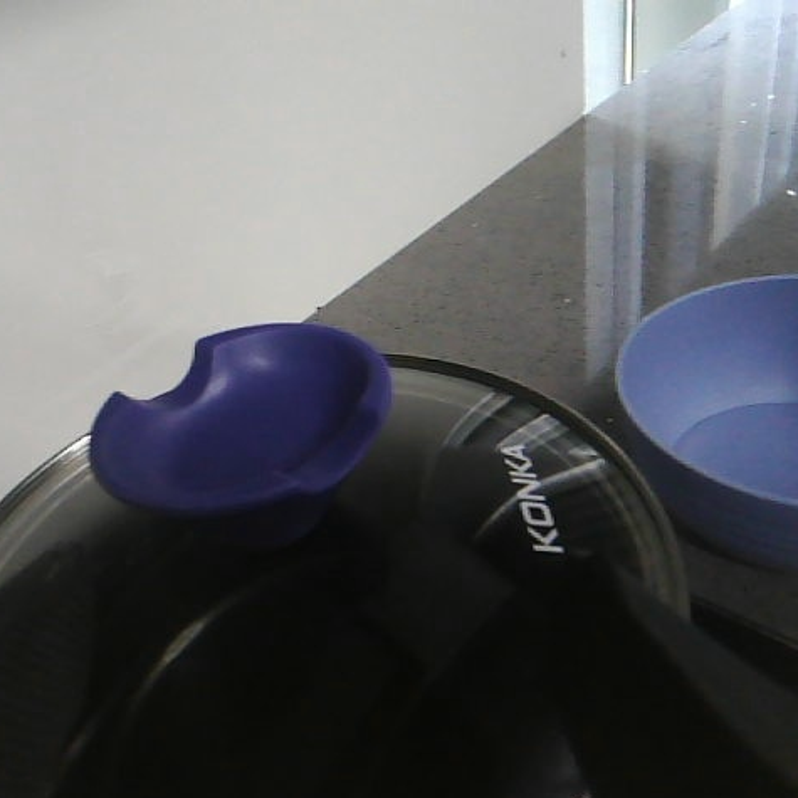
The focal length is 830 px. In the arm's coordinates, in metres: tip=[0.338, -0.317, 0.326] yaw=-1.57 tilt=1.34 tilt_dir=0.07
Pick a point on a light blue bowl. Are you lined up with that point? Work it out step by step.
Light blue bowl: at (740, 378)
Where the gripper would land if lowered straight down: (384, 791)
Error right in the picture ≈ 0.161 m
Error up in the picture ≈ 0.241 m
Picture right, in the arm's axes = (cos(yaw), sin(yaw)) = (cos(-1.57), sin(-1.57)) = (0.001, -1.000)
Picture up, in the arm's axes = (-sin(yaw), cos(yaw)) = (1.000, 0.001)
Move = error right × picture right + error up × picture up = 0.161 × (0.001, -1.000) + 0.241 × (1.000, 0.001) = (0.241, -0.161) m
New position = tip + move = (0.338, -0.317) + (0.241, -0.161) = (0.579, -0.478) m
Distance to move = √(0.241² + (-0.161)²) = 0.290 m
Lined up (within 0.02 m)? 0.290 ≥ 0.02, so no
